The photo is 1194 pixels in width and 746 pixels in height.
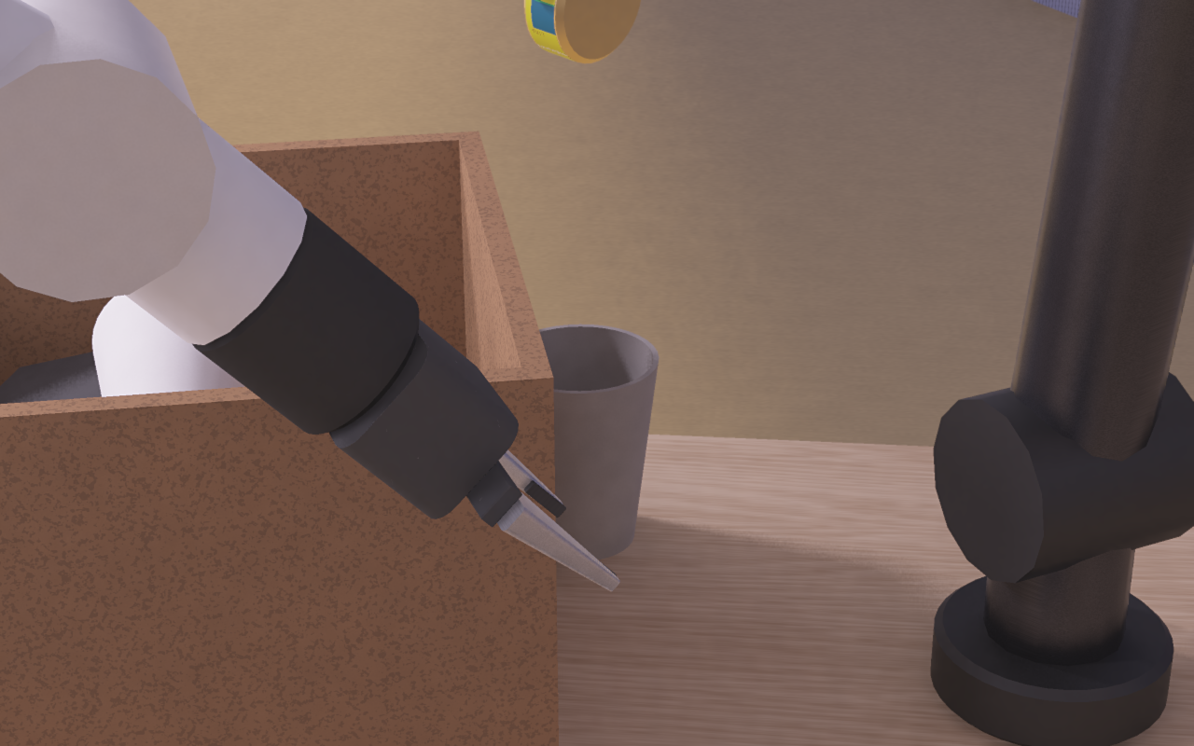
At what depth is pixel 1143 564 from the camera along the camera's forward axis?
46.09 inches

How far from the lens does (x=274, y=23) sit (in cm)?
431.2

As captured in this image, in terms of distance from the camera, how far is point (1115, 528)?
980 mm

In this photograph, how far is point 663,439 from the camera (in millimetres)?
1302

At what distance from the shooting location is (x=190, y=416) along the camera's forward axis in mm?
868

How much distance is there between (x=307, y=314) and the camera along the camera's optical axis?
0.67 metres

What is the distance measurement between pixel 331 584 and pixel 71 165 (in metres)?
0.33

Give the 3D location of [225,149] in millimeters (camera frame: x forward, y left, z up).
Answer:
(665, 115, 69)

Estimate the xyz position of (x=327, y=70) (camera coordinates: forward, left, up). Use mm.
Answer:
(4046, 508, 571)

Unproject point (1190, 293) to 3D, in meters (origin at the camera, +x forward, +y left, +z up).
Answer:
(3.118, -0.863, 0.116)

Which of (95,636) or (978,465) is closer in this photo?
(95,636)

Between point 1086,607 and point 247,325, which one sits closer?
point 247,325

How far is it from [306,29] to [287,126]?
0.57 meters

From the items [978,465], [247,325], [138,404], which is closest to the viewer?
[247,325]

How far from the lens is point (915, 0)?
4439mm

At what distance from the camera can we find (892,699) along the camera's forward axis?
1.06 metres

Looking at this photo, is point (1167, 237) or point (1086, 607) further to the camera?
point (1086, 607)

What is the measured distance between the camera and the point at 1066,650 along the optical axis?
101.8cm

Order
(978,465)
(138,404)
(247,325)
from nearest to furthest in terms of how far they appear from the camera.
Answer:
(247,325) < (138,404) < (978,465)

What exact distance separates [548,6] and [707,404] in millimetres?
1472

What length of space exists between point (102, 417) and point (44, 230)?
0.25 m

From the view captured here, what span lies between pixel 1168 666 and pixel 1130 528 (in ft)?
0.28

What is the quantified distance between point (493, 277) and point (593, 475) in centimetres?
18.8
